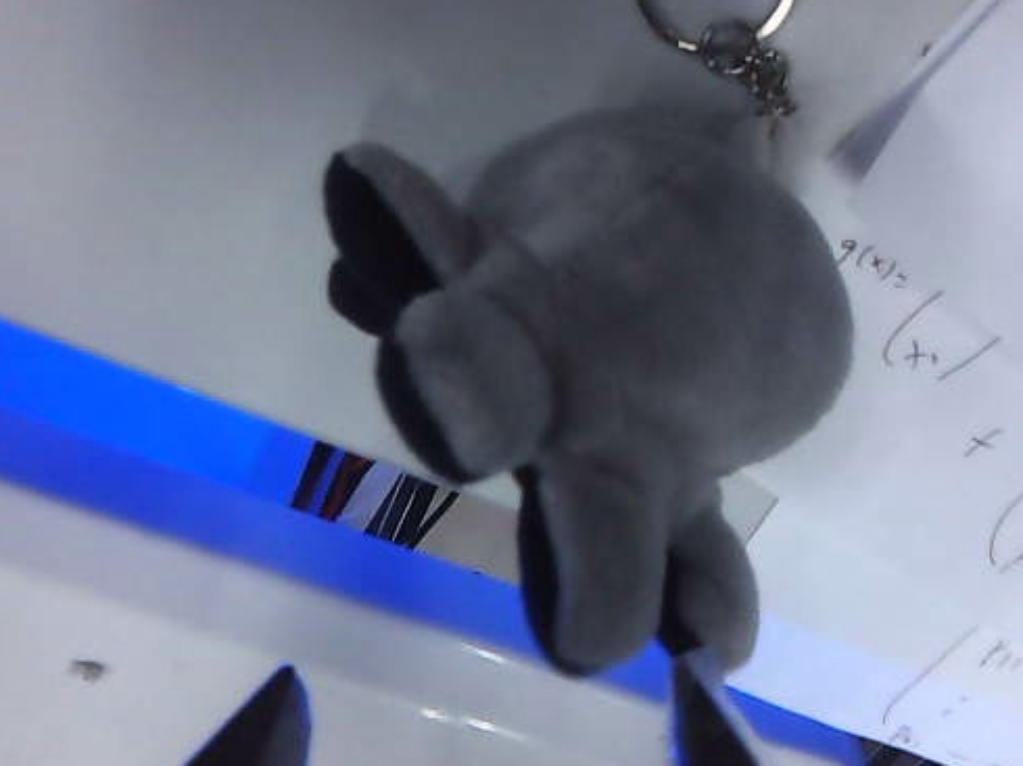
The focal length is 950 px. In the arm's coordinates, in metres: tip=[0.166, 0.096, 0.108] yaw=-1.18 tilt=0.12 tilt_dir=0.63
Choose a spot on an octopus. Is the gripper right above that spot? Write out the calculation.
Octopus: pixel (614, 347)
Going straight down, the gripper lands at: (494, 619)
Gap right in the picture ≈ 0.012 m
Gap up in the picture ≈ 0.023 m
Picture right, in the arm's axes = (cos(yaw), sin(yaw)) = (cos(-1.18), sin(-1.18)) = (0.381, -0.925)
Picture up, in the arm's axes = (-sin(yaw), cos(yaw)) = (0.925, 0.381)
Move = gap right × picture right + gap up × picture up = 0.012 × (0.381, -0.925) + 0.023 × (0.925, 0.381) = (0.026, -0.002) m
Target = tip + move = (0.166, 0.096) + (0.026, -0.002) = (0.192, 0.094) m
Distance to move = √(0.026² + (-0.002)²) = 0.026 m
Lined up (within 0.02 m)? 0.026 ≥ 0.02, so no
